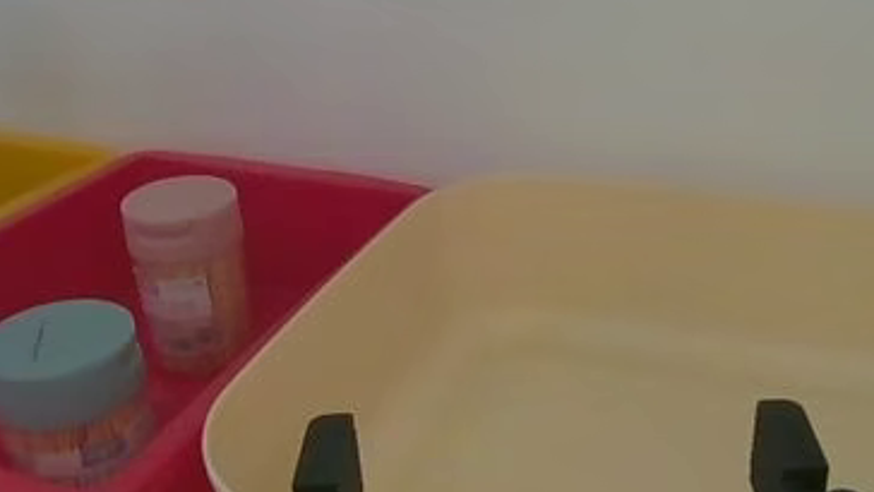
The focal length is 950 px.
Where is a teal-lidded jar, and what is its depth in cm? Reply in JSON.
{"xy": [63, 366], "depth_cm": 30.3}
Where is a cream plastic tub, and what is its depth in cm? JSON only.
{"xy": [553, 354], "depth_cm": 46.1}
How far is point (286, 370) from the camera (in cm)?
32.9
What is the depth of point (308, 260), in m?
0.498
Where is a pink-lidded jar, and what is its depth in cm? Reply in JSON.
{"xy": [186, 217], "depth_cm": 40.6}
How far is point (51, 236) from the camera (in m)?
0.451
